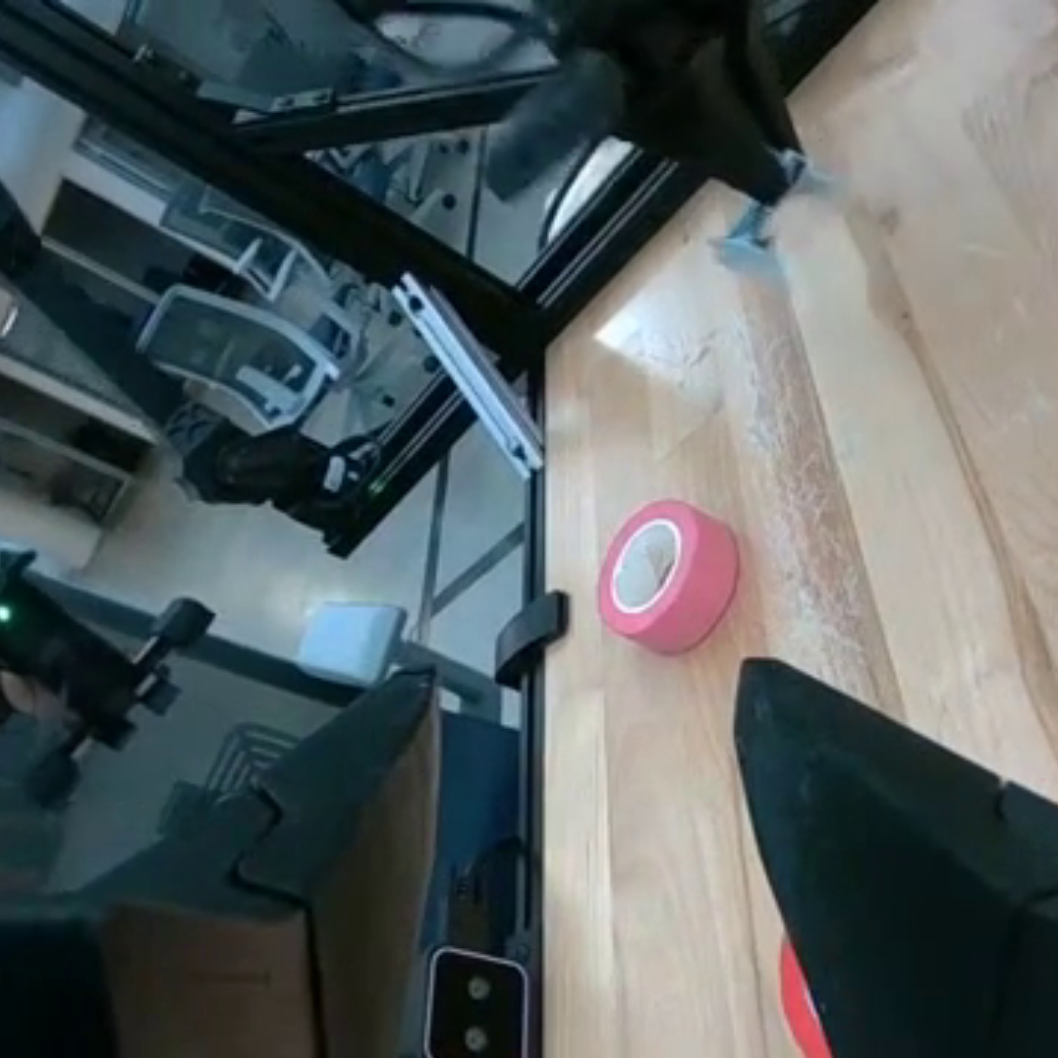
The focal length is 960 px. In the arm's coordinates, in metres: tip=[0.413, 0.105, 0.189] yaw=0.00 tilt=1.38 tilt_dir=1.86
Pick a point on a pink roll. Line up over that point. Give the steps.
Pink roll: at (670, 570)
Where the gripper would land: right of the image
Gap right in the image ≈ -0.111 m
Gap up in the image ≈ 0.217 m
Image right, in the arm's axes = (cos(yaw), sin(yaw)) = (cos(0.00), sin(0.00)) = (1.000, 0.000)
Image up, in the arm's axes = (-sin(yaw), cos(yaw)) = (0.000, 1.000)
Move = gap right × image right + gap up × image up = -0.111 × (1.000, 0.000) + 0.217 × (0.000, 1.000) = (-0.111, 0.217) m
Goal = tip + move = (0.413, 0.105) + (-0.111, 0.217) = (0.302, 0.322) m
Distance to move = √((-0.111)² + 0.217²) = 0.244 m
Lined up before moving (within 0.02 m)? 0.244 ≥ 0.02, so no
